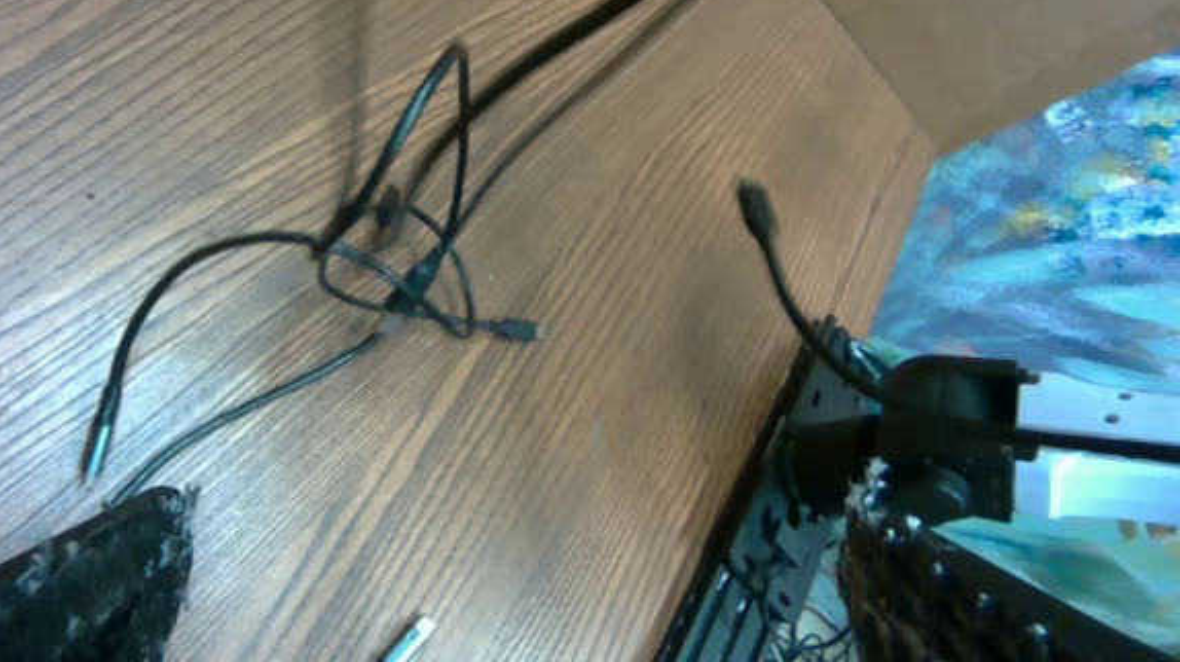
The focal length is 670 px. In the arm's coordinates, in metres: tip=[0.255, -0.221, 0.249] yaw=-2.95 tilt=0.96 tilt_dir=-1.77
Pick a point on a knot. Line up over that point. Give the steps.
Knot: at (403, 274)
Going straight down, the gripper lands at: (242, 558)
Offset right in the picture ≈ 0.064 m
Offset up in the picture ≈ 0.157 m
Picture right, in the arm's axes = (cos(yaw), sin(yaw)) = (cos(-2.95), sin(-2.95)) = (-0.982, -0.190)
Picture up, in the arm's axes = (-sin(yaw), cos(yaw)) = (0.190, -0.982)
Move = offset right × picture right + offset up × picture up = 0.064 × (-0.982, -0.190) + 0.157 × (0.190, -0.982) = (-0.033, -0.166) m
Target = tip + move = (0.255, -0.221) + (-0.033, -0.166) = (0.222, -0.387) m
Distance to move = √((-0.033)² + (-0.166)²) = 0.169 m
Lined up to begin with (within 0.02 m)? 0.169 ≥ 0.02, so no
